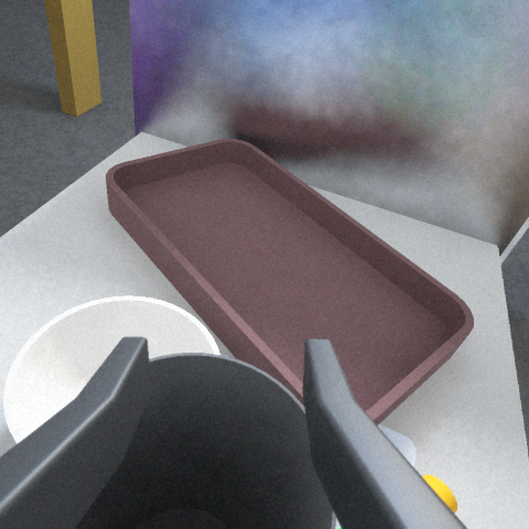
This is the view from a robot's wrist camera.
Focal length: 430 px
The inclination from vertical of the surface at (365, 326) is 90 degrees.
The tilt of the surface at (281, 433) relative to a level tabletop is 90 degrees.
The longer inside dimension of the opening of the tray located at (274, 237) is 39.6 cm.
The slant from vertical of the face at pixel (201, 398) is 0 degrees.
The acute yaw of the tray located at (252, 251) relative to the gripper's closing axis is 49 degrees.
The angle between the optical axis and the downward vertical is 48 degrees.
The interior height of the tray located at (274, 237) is 3.5 cm.
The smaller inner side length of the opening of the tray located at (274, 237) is 20.5 cm.
